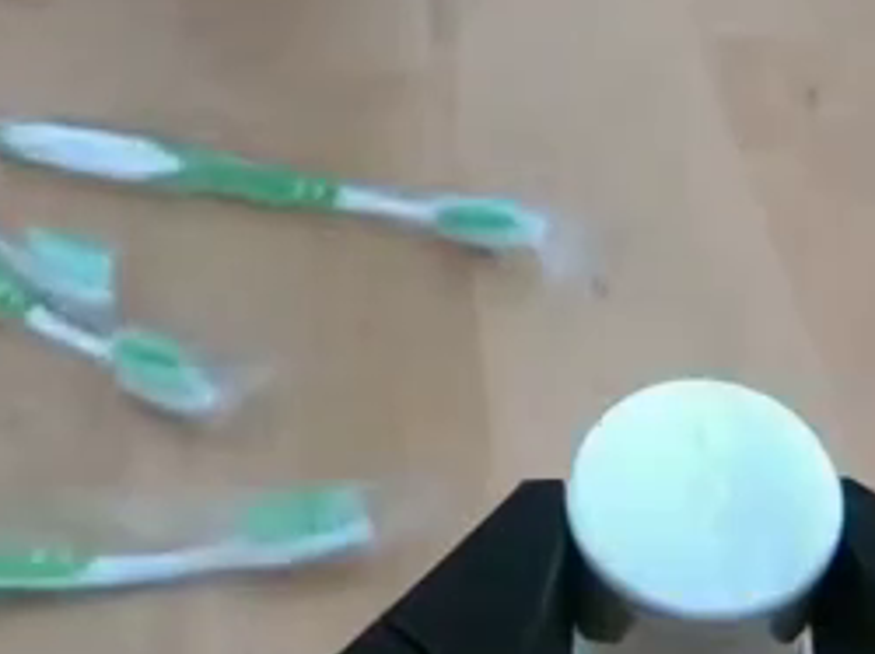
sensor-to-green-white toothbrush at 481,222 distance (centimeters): 33.1
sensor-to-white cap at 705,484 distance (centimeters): 9.0
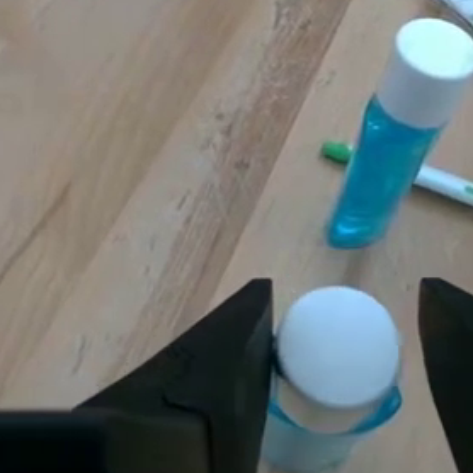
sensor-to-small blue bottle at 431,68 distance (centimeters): 13.9
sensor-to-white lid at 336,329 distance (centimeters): 9.7
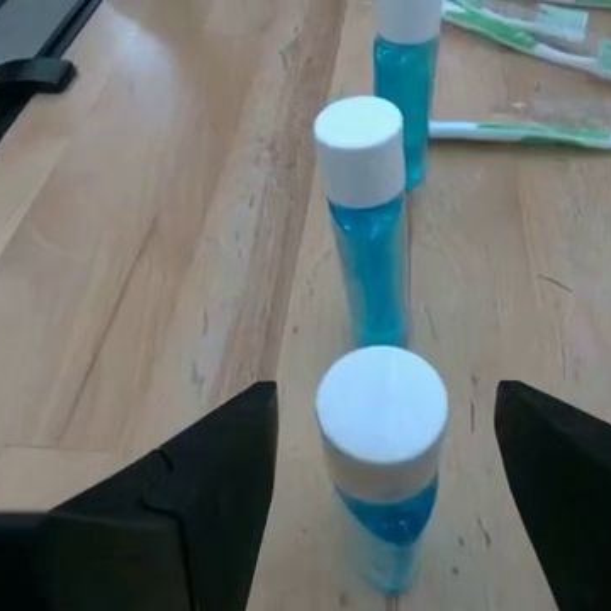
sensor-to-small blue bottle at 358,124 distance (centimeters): 13.5
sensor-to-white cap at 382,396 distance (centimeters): 9.0
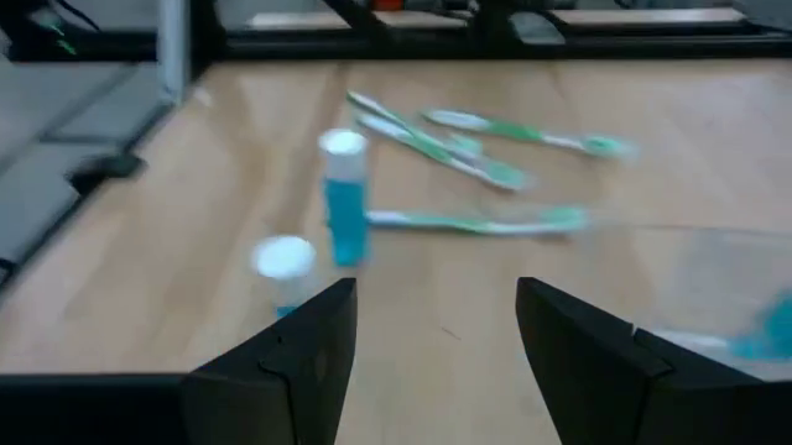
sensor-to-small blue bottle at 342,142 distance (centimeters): 21.6
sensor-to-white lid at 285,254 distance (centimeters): 16.1
